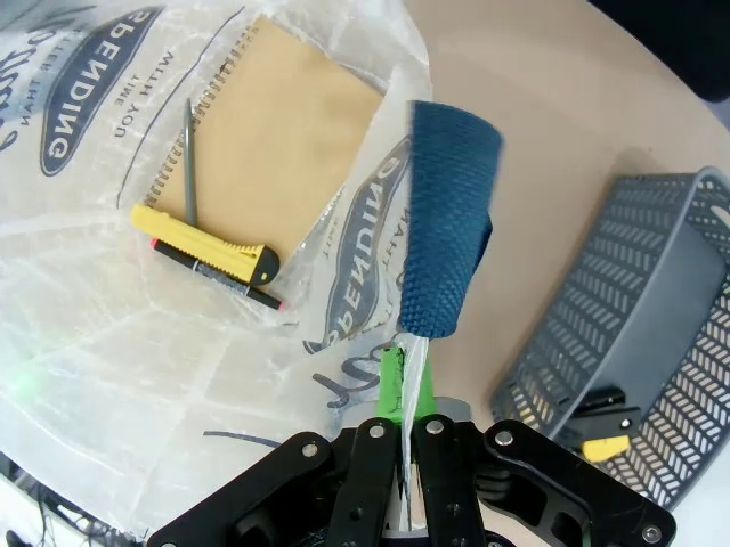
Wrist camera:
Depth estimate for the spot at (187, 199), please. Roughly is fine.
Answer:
Approx. 13 inches.
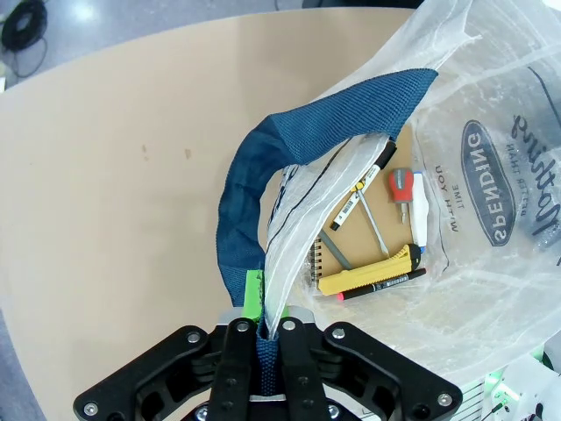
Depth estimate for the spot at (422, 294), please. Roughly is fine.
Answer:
Approx. 14 inches.
